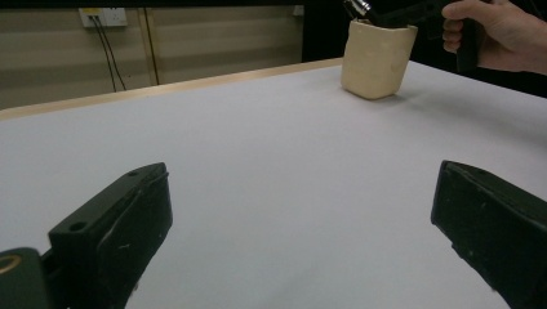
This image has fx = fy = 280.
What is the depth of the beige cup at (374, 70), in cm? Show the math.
Physical size ~ 10.2 cm
Edges: (369, 97), (383, 28)
Apparent size = sqrt((383 - 369)**2 + (97 - 28)**2) = 70 px
Distance from the camera = focal length * physical size / apparent size = 280 * 10.2 / 70 = 40.8 cm
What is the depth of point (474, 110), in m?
0.45
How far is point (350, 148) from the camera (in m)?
0.33
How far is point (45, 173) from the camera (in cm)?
26.2
